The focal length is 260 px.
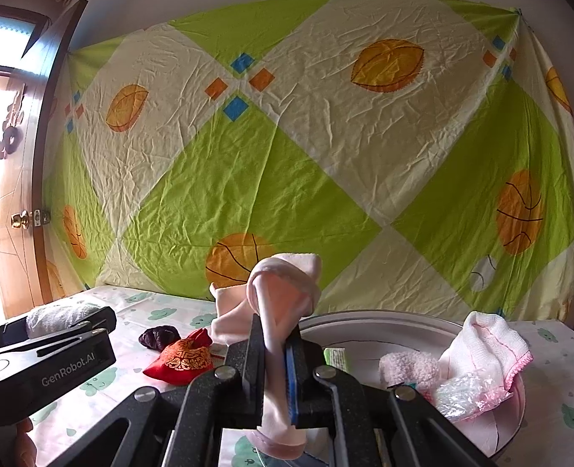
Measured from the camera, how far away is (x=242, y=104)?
0.425 m

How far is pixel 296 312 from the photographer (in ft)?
0.364

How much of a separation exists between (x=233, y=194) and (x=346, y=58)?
12.81 inches

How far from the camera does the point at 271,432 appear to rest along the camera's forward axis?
8.7 centimetres

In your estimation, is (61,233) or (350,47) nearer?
(350,47)

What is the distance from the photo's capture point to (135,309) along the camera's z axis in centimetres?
46.1

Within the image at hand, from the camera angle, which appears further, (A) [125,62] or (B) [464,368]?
(A) [125,62]

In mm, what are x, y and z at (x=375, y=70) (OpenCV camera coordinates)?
(159, -289, 373)

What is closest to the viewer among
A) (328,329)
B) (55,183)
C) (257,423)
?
(257,423)

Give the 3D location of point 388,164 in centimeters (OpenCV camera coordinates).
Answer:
(16.8, -11.5, 39.4)

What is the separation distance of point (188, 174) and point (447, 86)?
517mm

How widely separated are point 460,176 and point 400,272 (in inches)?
8.23

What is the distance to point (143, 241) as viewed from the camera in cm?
50.5

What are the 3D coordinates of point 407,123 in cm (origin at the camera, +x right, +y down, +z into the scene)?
(20.5, -18.8, 37.6)

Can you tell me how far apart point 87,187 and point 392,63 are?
2.487 ft

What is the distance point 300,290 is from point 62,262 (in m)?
0.945

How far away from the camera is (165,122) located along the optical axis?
460 millimetres

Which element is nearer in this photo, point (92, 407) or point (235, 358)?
point (235, 358)

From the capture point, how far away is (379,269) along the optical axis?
43.9 centimetres

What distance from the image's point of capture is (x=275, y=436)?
0.283ft

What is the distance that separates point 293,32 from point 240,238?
418mm

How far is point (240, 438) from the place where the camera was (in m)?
0.178

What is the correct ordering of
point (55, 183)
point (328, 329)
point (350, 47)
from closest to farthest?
point (328, 329), point (350, 47), point (55, 183)
